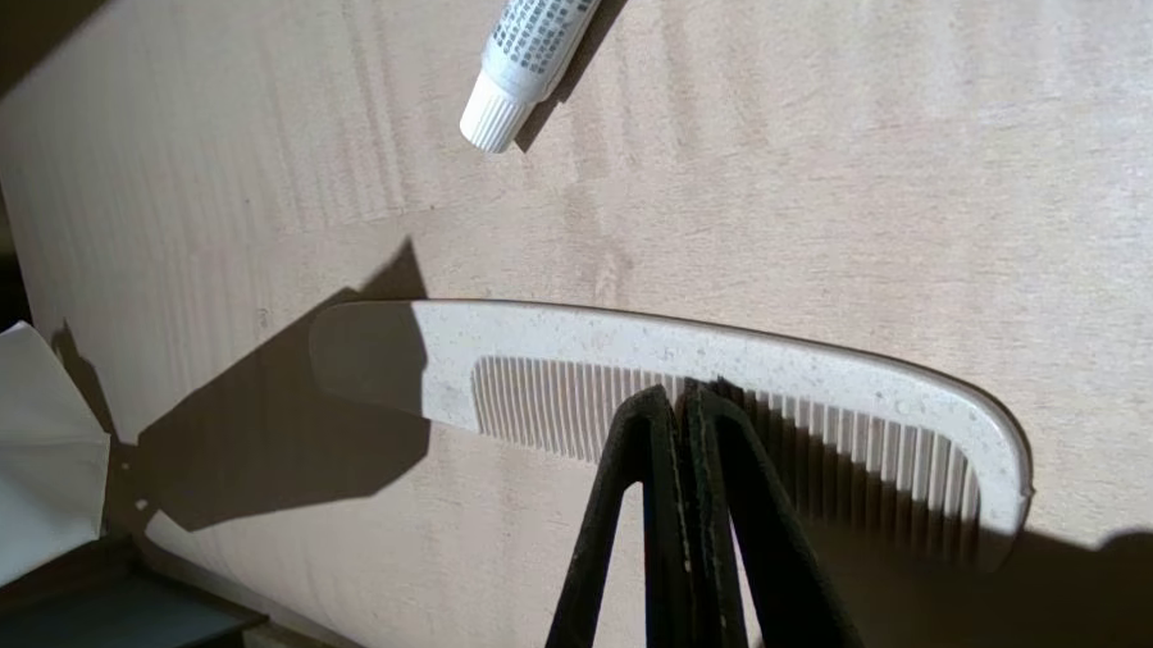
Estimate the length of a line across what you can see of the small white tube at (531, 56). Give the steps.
Actual size ~ 1.2 cm
Endpoints: (491, 36), (563, 72)
Apparent size = sqrt((563 - 491)**2 + (72 - 36)**2) = 80 px
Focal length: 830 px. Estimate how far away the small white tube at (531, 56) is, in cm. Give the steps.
Depth = focal length * actual size / apparent size = 830 * 1.2 / 80 = 12.4 cm
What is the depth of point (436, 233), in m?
0.16
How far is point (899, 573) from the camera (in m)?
0.11
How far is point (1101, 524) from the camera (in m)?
0.09
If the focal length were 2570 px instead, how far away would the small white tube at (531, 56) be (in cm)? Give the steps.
Depth = focal length * actual size / apparent size = 2570 * 1.2 / 80 = 38.5 cm
